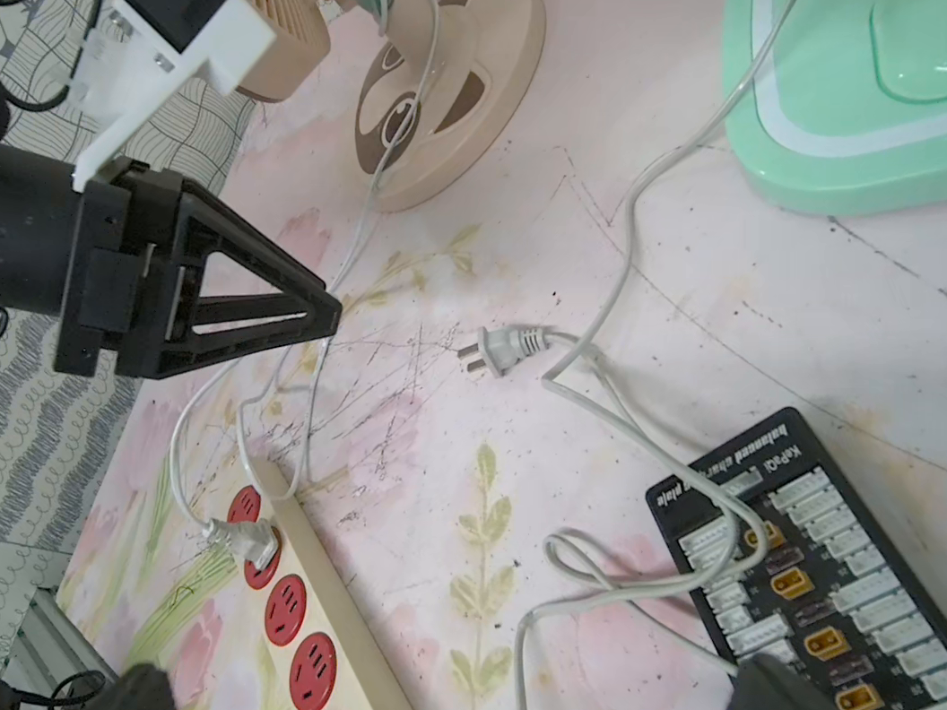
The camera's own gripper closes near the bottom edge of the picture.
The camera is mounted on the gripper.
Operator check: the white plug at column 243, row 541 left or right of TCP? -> Left
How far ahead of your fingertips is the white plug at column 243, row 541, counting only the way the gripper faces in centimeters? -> 22 cm
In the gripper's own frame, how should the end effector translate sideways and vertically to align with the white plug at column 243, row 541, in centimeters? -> Left: 13 cm / down: 18 cm
